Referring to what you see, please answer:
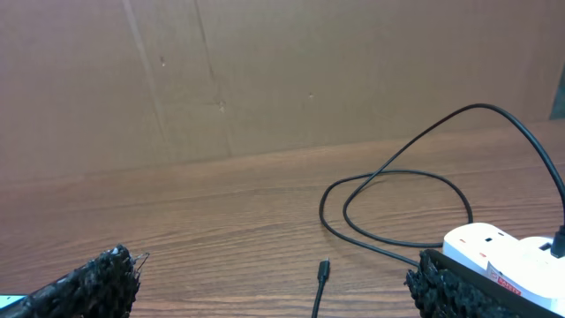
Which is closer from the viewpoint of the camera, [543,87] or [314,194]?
[314,194]

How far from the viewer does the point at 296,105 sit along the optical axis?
609mm

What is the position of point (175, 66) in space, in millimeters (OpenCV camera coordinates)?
(-218, -190, 597)

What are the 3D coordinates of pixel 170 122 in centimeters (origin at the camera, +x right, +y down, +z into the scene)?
(-24.6, -7.9, 64.6)

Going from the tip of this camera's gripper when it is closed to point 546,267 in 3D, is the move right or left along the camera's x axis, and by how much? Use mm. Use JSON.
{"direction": "right", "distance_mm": 207}

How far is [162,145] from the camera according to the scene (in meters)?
0.670

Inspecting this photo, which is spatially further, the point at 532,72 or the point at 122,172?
the point at 122,172

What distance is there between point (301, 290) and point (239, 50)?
458 millimetres

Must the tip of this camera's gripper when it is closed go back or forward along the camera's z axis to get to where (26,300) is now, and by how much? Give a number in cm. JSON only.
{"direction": "back", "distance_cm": 3.6}

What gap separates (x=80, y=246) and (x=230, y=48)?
1.432ft

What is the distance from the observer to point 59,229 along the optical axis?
499 mm

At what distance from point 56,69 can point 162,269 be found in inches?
21.04

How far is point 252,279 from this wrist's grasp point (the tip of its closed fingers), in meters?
0.258

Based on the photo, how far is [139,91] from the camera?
0.623m

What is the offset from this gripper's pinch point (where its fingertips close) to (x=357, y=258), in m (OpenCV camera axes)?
(0.090, 0.082, 0.237)

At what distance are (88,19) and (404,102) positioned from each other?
662 mm

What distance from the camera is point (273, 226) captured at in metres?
0.409

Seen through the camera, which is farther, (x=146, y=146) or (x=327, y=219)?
(x=146, y=146)

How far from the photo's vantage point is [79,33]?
0.582 meters

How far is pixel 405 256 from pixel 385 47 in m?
0.400

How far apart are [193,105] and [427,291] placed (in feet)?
1.991

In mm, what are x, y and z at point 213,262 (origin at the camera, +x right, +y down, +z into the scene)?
(-85, 134, 364)

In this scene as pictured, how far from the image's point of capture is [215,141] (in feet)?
2.153

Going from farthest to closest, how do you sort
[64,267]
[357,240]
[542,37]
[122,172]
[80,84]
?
[122,172], [80,84], [542,37], [64,267], [357,240]

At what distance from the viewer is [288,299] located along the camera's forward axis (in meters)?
0.298

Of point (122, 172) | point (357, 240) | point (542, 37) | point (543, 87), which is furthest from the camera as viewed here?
point (122, 172)

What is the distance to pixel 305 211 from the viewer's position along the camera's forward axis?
0.430 metres
